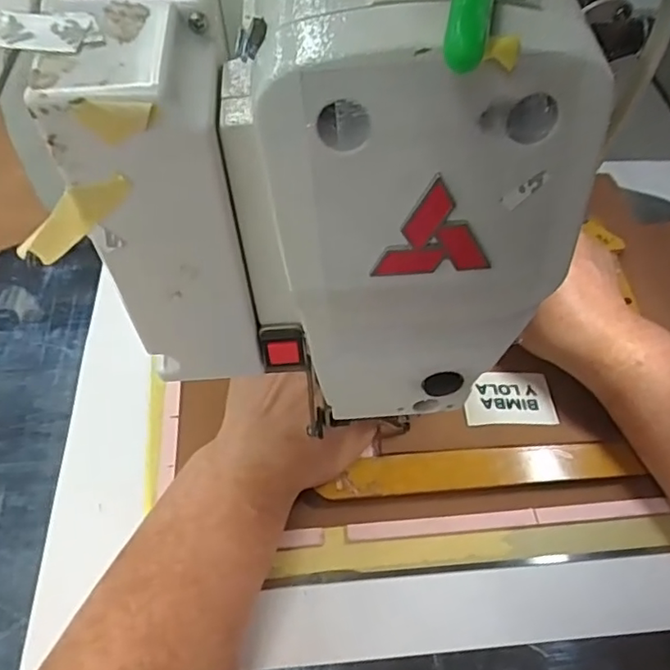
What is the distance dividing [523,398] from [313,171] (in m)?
0.262

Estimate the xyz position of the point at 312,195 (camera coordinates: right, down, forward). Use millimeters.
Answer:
(-6, -39, 175)

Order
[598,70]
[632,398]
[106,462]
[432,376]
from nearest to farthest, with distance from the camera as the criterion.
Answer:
[598,70], [432,376], [632,398], [106,462]

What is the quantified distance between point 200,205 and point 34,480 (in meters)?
0.258

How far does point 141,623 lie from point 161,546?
0.114 feet

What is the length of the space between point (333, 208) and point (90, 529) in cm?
25.6

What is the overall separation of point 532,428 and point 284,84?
0.286m

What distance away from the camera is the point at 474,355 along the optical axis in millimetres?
250

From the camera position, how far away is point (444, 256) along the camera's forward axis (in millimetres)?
191

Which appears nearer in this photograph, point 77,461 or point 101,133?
point 101,133

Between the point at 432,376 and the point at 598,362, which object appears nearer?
the point at 432,376

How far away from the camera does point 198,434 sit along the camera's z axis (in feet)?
1.214

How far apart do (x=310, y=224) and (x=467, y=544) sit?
0.228m

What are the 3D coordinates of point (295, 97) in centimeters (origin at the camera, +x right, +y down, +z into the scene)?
(-0.9, -5.8, 15.5)

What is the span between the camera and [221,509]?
0.287 m

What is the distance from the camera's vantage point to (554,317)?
35.9 centimetres

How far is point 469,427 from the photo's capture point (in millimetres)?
369

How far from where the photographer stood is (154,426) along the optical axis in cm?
37.7

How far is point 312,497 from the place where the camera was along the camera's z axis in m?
0.345

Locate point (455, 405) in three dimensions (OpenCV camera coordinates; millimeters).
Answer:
(58, 34, 285)

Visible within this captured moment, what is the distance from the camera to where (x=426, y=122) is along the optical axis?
0.161 m

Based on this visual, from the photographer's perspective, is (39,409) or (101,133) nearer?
(101,133)

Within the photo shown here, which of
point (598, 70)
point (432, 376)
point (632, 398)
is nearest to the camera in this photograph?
point (598, 70)
